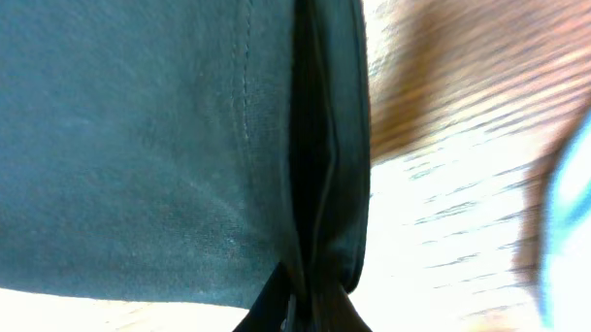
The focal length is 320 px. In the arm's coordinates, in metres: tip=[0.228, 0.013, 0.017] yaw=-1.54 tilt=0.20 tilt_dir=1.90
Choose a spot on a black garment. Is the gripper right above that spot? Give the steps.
Black garment: at (183, 161)
Where the gripper would land: (311, 234)
Gap right in the image ≈ -0.049 m
Gap up in the image ≈ 0.021 m
Image right, in the arm's axes = (cos(yaw), sin(yaw)) = (cos(-1.54), sin(-1.54)) = (0.031, -1.000)
Image up, in the arm's axes = (-sin(yaw), cos(yaw)) = (1.000, 0.031)
Move = gap right * image right + gap up * image up = -0.049 * (0.031, -1.000) + 0.021 * (1.000, 0.031) = (0.019, 0.050) m
New position = tip + move = (0.228, 0.013) + (0.019, 0.050) = (0.247, 0.063) m
Length of the move = sqrt(0.019^2 + 0.050^2) = 0.053 m
Lined up (within 0.02 m)? 0.053 >= 0.02, so no
